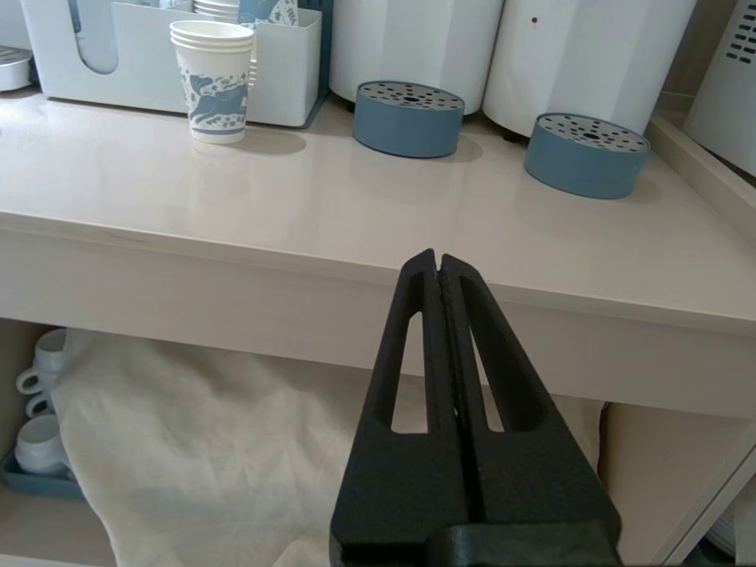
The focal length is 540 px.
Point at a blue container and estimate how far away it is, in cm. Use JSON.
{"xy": [586, 154], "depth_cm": 52.1}
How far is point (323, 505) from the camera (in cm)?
68.0
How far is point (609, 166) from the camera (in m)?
0.524
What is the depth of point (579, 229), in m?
0.473
